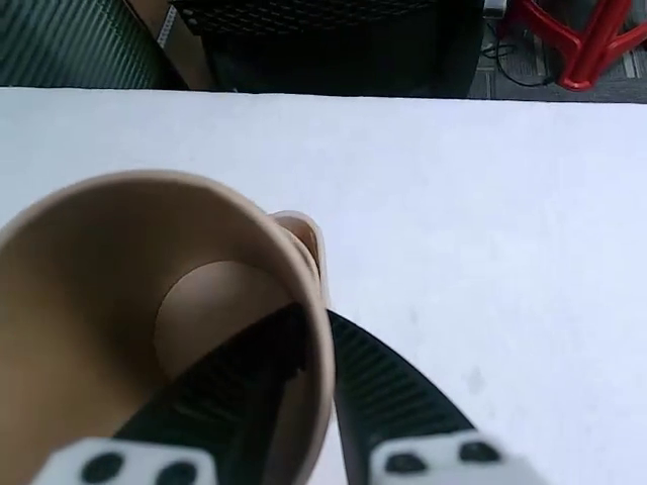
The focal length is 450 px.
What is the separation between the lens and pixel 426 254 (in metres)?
0.348

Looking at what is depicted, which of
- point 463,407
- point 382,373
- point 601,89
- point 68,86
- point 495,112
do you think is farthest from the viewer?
point 601,89

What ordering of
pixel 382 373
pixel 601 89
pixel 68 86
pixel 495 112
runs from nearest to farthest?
pixel 382 373 → pixel 495 112 → pixel 68 86 → pixel 601 89

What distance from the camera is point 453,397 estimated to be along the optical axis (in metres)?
0.300

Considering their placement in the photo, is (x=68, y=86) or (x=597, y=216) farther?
(x=68, y=86)

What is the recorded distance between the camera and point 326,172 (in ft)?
1.265

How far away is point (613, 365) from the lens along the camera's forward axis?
30.2cm

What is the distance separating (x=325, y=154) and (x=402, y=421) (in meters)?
0.325

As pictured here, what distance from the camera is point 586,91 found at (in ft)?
3.998

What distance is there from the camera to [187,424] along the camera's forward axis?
85 millimetres

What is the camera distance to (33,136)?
434mm

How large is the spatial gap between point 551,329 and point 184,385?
0.285 metres

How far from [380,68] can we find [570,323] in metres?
0.503

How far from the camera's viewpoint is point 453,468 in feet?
0.240

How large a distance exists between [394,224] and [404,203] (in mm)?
20

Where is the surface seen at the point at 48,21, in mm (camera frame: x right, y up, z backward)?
(-538, 417, -854)

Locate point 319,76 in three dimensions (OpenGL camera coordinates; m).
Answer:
(-0.022, 0.259, -0.709)

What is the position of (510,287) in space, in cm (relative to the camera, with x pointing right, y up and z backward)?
(12.7, -3.2, -32.9)

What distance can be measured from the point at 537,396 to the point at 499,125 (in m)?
0.216

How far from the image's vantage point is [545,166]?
0.364 m

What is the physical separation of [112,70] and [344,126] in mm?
847

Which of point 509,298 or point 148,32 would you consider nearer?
point 509,298
